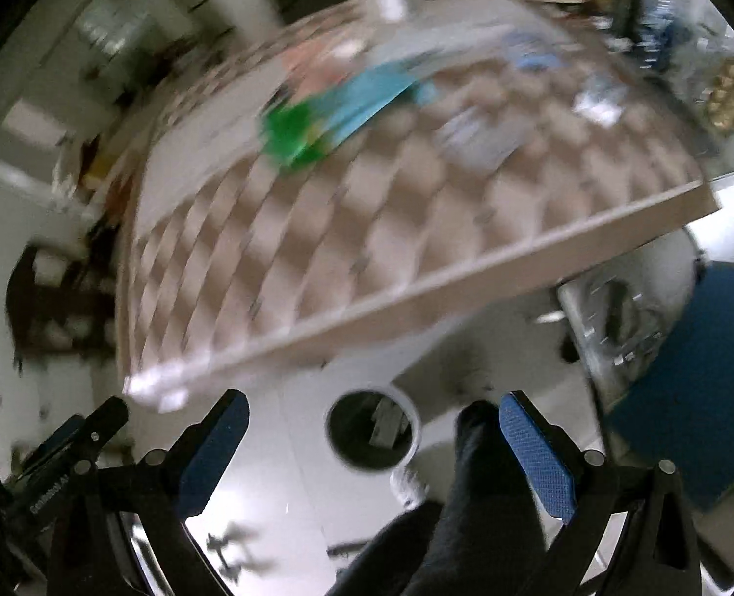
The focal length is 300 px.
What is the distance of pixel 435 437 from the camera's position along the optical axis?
859mm

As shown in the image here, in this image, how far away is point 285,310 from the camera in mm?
276

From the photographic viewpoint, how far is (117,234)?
1751 mm

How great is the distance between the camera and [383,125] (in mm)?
289

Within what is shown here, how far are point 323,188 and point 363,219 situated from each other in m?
0.061

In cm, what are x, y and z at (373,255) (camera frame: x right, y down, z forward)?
(0.6, -3.6, 26.0)

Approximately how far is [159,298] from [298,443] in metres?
0.835

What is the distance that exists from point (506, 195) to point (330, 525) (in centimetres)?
116.6

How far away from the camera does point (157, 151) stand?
0.459 metres

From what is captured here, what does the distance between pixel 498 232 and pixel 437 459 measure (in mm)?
839

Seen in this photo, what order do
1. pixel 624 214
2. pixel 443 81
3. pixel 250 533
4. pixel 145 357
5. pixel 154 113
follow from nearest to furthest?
pixel 624 214
pixel 443 81
pixel 145 357
pixel 250 533
pixel 154 113

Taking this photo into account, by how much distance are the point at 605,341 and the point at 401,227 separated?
1.442 ft

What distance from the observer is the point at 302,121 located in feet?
0.899

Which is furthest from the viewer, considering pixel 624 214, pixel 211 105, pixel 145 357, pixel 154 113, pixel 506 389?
pixel 154 113

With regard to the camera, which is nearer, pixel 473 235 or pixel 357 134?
pixel 473 235

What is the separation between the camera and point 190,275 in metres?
0.331

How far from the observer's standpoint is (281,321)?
275mm

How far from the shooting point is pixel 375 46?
329 millimetres

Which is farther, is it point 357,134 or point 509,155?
point 357,134

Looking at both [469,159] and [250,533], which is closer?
[469,159]

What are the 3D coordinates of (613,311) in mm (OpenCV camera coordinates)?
(442, 20, 410)

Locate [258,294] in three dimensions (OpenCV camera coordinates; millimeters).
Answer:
(-108, -4, 289)

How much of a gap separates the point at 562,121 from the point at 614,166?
2.84 inches
